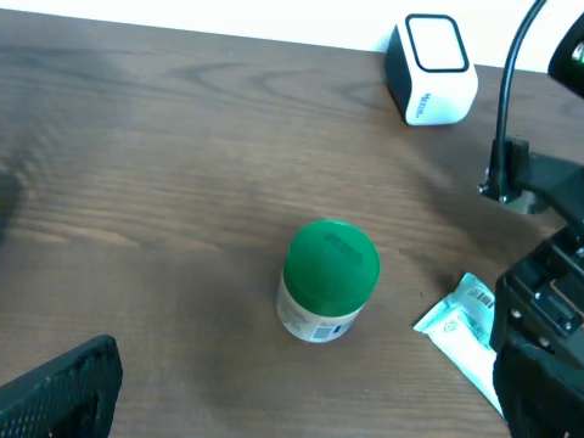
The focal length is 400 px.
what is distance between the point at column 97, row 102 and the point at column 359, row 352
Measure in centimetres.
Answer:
That's roughly 38.7 cm.
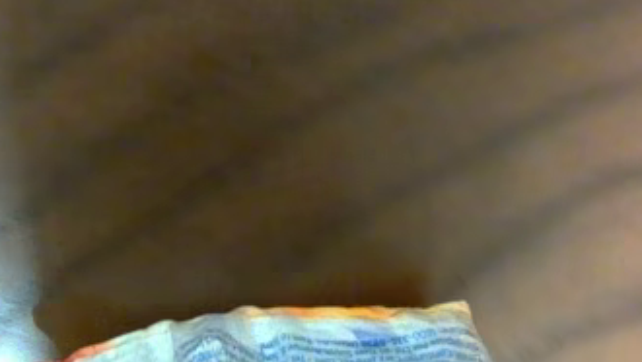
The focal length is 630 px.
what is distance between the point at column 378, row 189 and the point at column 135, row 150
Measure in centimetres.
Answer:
That's roughly 3.5 cm.
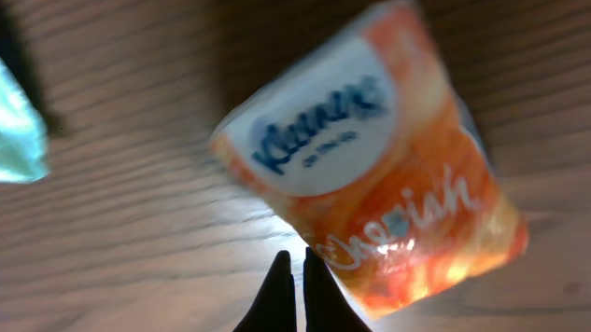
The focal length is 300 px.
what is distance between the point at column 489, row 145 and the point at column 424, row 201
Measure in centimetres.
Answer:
That's roughly 3.4 cm.
